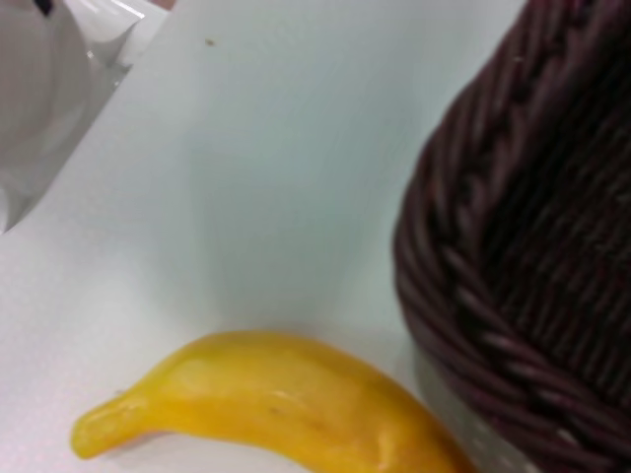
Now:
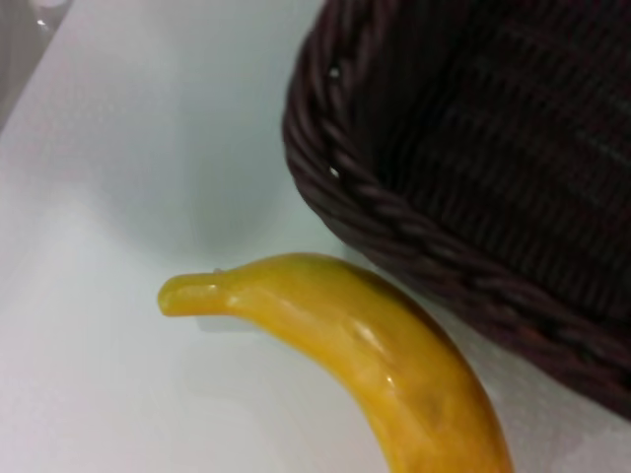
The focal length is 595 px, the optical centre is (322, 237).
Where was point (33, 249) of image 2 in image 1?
[63, 323]
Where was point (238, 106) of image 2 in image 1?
[304, 184]
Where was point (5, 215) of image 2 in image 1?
[37, 281]
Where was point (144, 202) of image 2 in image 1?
[191, 281]
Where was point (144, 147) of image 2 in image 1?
[198, 220]
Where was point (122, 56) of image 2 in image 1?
[185, 119]
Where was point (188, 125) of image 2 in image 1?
[248, 200]
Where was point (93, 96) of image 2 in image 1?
[149, 159]
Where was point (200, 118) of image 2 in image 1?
[262, 194]
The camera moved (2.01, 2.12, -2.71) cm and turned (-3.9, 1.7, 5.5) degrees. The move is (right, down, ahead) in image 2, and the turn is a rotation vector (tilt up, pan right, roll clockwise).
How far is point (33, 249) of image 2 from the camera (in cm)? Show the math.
In image 1: (63, 323)
Lens distortion: small
Corrected for the turn = (63, 323) rotated by (3.9, -1.7, -5.5) degrees = (52, 308)
Parallax in y = 308 - 249 = 59 px
Pixels from centre = 308 - 237 = 71 px
Depth = (focal length * move down - pixels from centre * move ahead) / parallax = (595 * 2.12 - 71 * (-2.71)) / 59 = (1261.4 - (-192.41)) / 59 = 1453.81 / 59 = 24.6 cm
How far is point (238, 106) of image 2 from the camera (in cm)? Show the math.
In image 1: (304, 184)
Lens distortion: small
Corrected for the turn = (304, 184) rotated by (3.9, -1.7, -5.5) degrees = (279, 146)
Parallax in x = 279 - 238 = 41 px
Pixels from centre = 279 - 322 = -43 px
Depth = (focal length * move right - pixels from centre * move ahead) / parallax = (595 * 2.01 - (-43) * (-2.71)) / 41 = (1195.95 - 116.53) / 41 = 1079.42 / 41 = 26.3 cm
